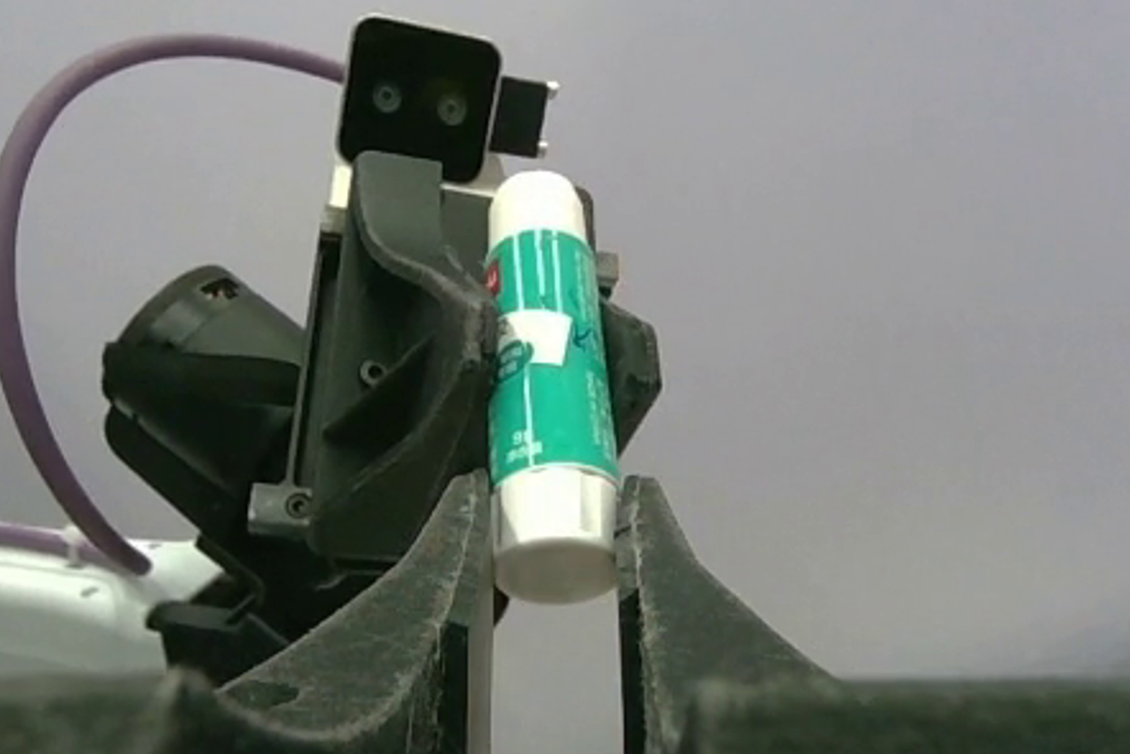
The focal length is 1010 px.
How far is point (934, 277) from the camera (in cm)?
76.3
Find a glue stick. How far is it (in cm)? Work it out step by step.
Position in the image: (550, 394)
Edge pixels: (495, 389), (608, 384)
Apparent span = sqrt((608 - 495)**2 + (389 - 384)**2) = 113 px
Real span ~ 1.7 cm
Depth = focal length * real span / apparent span = 1010 * 1.7 / 113 = 15.2 cm
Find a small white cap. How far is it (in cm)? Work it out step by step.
Position in the image: (535, 198)
Edge pixels: (489, 210), (580, 203)
Apparent span = sqrt((580 - 489)**2 + (210 - 203)**2) = 91 px
Real span ~ 1.7 cm
Depth = focal length * real span / apparent span = 1010 * 1.7 / 91 = 18.9 cm
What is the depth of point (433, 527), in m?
0.119
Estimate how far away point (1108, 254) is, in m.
0.782
